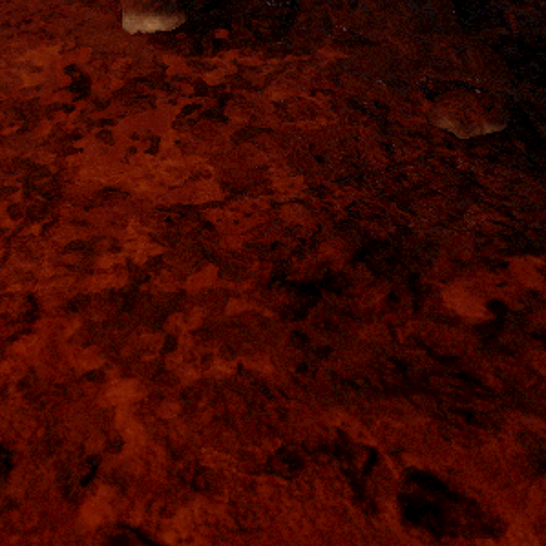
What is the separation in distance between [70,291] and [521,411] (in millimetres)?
581

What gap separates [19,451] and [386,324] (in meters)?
0.46

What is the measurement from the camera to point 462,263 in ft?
2.76

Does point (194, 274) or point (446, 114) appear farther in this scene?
point (446, 114)

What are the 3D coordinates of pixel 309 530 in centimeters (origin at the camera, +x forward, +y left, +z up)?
(53, -3, -24)

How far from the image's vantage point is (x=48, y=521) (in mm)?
548

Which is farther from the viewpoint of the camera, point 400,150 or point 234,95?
point 234,95

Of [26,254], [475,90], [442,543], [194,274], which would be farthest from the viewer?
[475,90]

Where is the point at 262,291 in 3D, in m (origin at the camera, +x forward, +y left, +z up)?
(0.78, 0.02, -0.03)

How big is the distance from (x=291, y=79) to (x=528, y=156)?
0.44m

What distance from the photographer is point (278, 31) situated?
1288mm

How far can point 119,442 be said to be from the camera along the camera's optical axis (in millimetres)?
608

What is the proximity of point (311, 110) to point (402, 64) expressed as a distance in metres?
0.29

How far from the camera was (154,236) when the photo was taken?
891 millimetres

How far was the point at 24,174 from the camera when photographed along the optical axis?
1.04 metres

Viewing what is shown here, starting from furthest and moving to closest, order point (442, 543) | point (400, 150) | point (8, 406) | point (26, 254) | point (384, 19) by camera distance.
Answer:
point (384, 19), point (400, 150), point (26, 254), point (8, 406), point (442, 543)

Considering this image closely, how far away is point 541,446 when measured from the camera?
61 centimetres

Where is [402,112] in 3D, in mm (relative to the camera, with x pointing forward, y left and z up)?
(1167, -229, 294)

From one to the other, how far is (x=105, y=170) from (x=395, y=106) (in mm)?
558

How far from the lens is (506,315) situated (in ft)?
2.51

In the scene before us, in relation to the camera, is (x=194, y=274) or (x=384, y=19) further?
(x=384, y=19)

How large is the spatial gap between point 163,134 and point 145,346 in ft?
1.67

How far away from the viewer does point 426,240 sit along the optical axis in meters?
0.88
